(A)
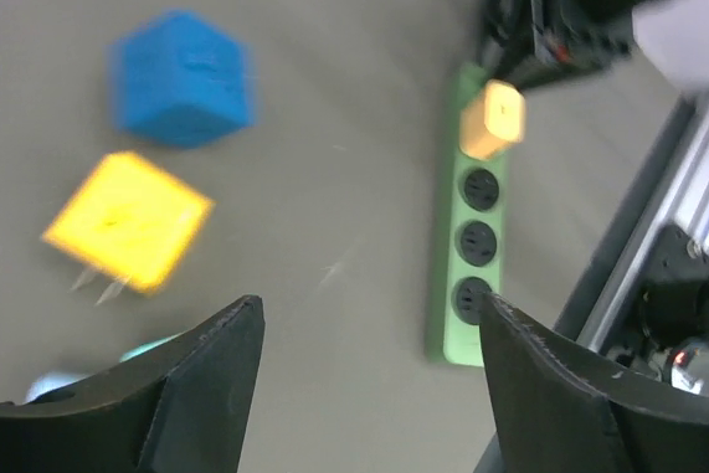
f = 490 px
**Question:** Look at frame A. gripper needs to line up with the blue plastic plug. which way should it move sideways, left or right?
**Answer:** Left

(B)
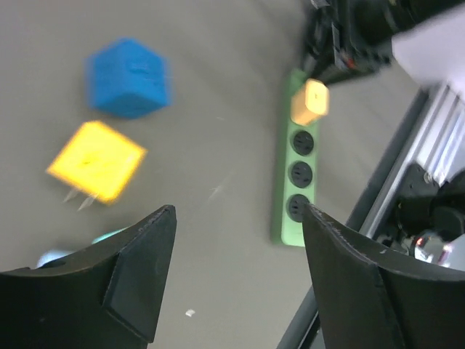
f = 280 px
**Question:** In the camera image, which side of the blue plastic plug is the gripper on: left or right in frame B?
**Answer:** Right

